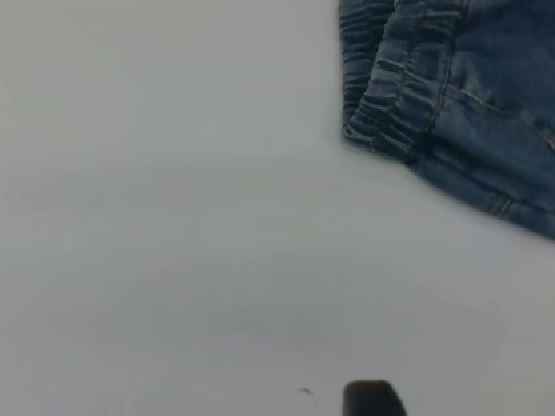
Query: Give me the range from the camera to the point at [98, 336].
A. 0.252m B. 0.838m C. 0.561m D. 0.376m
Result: D
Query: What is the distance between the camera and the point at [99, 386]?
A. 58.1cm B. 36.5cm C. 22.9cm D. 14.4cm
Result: B
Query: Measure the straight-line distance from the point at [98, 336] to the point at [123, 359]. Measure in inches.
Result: 0.7in.
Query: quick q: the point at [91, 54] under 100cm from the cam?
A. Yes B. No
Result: A
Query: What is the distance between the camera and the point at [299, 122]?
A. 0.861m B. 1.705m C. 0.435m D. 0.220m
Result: C
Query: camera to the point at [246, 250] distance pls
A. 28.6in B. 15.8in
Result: B
